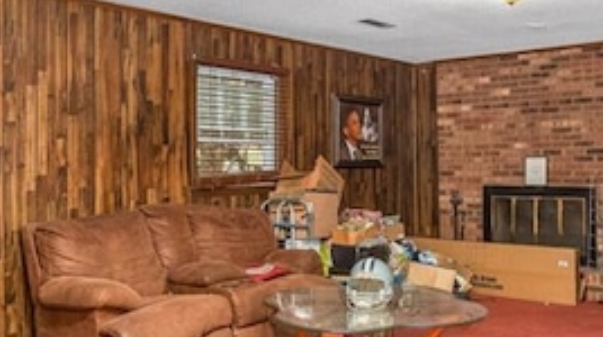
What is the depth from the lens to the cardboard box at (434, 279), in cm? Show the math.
Opposite edges: (407, 272), (456, 281)
True size across the view ≈ 36.5 cm
Size in pixels = √((456 − 407)² + (281 − 272)²) = 50 px
Focal length ≈ 710 px
Depth = focal length × true size / size in pixels = 710 × 36.5 / 50 = 518.3 cm
